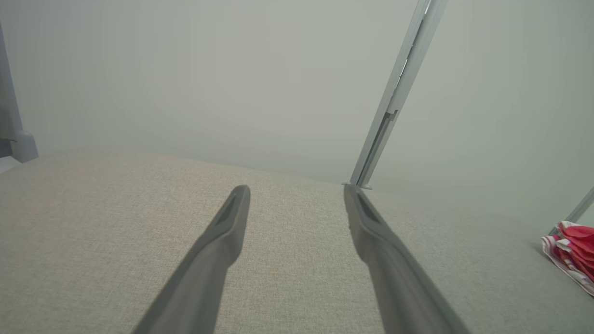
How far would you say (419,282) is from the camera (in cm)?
6.0

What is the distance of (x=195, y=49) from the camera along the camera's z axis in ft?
1.944

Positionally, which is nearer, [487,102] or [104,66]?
[104,66]

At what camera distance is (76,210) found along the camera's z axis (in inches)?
10.30

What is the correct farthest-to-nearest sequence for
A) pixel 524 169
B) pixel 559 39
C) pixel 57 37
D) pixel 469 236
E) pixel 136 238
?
pixel 524 169, pixel 559 39, pixel 57 37, pixel 469 236, pixel 136 238

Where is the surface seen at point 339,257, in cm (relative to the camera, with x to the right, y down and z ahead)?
(5.0, 10.7, 27.7)

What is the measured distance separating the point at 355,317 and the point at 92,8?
78.7 cm

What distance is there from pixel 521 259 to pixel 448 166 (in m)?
0.496

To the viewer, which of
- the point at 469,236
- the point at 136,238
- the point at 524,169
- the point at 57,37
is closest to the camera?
the point at 136,238

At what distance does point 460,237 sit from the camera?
0.389 m

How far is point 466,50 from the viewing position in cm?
66.4

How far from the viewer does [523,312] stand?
0.863ft

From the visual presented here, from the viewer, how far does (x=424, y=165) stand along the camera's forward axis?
811mm

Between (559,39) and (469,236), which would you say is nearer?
(469,236)

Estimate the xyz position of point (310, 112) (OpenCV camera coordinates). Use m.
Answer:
(0.039, -0.159, 0.694)

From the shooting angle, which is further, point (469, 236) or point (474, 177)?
point (474, 177)

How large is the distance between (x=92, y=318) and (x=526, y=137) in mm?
1152

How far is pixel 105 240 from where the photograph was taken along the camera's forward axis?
232 mm

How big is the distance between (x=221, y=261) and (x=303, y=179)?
39.2cm

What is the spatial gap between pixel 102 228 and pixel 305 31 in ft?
1.934

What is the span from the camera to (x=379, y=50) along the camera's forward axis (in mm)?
644

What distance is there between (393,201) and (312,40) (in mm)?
449

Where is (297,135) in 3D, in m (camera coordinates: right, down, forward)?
(0.000, -0.095, 0.720)
